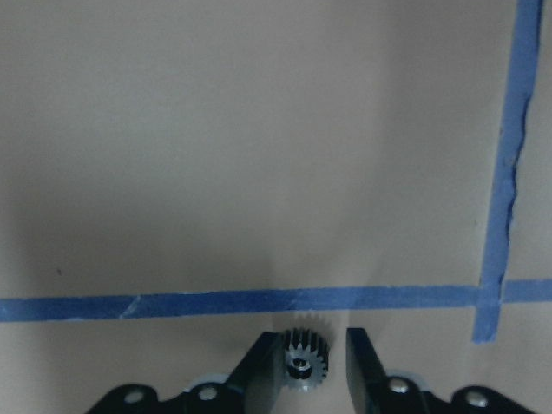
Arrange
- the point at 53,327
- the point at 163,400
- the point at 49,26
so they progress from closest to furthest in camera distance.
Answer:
the point at 163,400
the point at 49,26
the point at 53,327

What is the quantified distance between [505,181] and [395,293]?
5.8 centimetres

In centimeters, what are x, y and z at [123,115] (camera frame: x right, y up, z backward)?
(-5.1, 3.1, -13.5)

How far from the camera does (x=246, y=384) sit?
11.3 cm

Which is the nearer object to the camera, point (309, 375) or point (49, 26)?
point (49, 26)

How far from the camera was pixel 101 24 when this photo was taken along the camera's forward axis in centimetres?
12.8

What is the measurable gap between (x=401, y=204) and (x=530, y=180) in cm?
4.8

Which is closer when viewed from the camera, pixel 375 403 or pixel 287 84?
pixel 375 403

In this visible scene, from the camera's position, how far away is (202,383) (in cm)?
16.1

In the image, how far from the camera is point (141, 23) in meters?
0.128

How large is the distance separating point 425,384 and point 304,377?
0.049 m

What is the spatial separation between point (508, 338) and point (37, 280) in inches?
7.33

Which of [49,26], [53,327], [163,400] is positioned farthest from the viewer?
[53,327]

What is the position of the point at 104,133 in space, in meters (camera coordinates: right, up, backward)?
(-0.058, 0.025, -0.137)

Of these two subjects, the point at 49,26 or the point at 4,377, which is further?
the point at 4,377

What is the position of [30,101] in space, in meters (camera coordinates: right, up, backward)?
(-0.081, 0.035, -0.133)

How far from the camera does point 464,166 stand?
144 millimetres

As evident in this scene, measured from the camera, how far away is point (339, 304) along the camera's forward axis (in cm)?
15.7

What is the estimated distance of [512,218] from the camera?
14.9cm

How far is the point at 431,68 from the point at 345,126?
0.034 meters

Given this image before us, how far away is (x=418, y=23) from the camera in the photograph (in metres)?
0.131

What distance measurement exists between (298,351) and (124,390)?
0.209 feet

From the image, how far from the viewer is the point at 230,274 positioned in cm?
15.2
